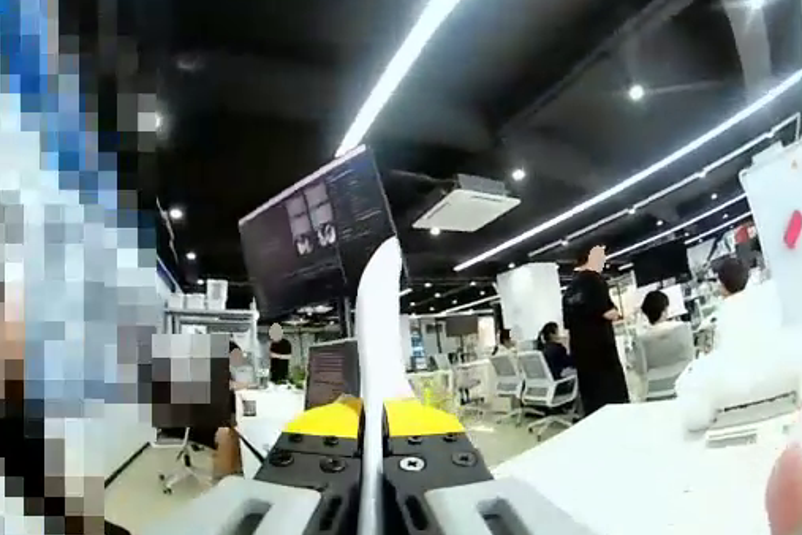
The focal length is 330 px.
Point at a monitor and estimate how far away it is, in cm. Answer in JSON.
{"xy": [312, 238], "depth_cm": 92.0}
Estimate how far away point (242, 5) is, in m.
1.51
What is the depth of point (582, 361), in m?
1.86
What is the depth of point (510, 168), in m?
3.30
